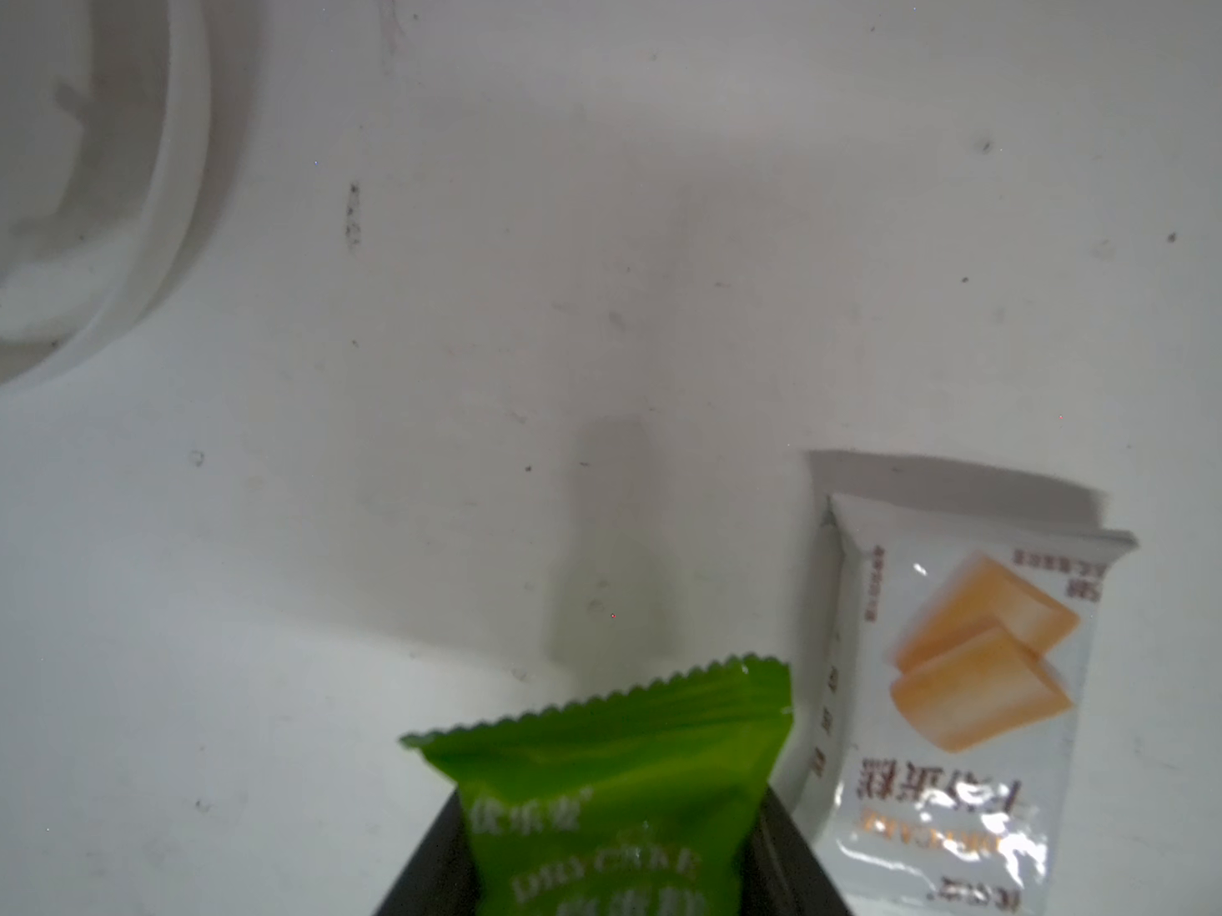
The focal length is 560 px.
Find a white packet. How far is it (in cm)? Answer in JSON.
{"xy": [958, 653], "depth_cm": 10.0}
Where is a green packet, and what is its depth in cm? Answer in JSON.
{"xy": [614, 789], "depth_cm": 7.0}
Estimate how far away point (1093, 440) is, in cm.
10.5
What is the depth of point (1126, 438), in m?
0.104
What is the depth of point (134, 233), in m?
0.103
